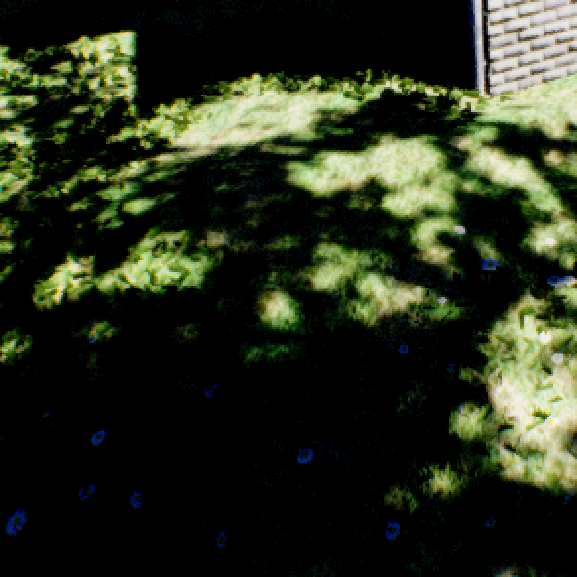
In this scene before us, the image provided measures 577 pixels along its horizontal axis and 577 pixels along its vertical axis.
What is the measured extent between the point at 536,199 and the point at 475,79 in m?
1.73

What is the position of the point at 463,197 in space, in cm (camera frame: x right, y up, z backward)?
(118, 61, -404)

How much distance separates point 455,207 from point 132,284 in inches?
82.6

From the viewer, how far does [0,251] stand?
5031mm

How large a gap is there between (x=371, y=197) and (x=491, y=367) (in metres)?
1.39

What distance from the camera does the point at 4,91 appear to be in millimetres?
7786

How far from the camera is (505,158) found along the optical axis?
166 inches

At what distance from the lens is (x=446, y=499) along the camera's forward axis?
3.05 metres

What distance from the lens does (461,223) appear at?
3.92 metres

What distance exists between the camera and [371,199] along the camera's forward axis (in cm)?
413

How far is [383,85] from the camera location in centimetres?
550

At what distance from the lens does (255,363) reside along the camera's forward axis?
366 cm

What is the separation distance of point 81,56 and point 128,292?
5.09 m

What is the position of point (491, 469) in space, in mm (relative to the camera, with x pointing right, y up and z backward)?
(993, -849, -3085)

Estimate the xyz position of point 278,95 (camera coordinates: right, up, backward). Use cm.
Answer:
(-7, 186, -591)

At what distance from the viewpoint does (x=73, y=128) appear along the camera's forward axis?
652cm

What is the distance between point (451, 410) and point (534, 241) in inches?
48.5
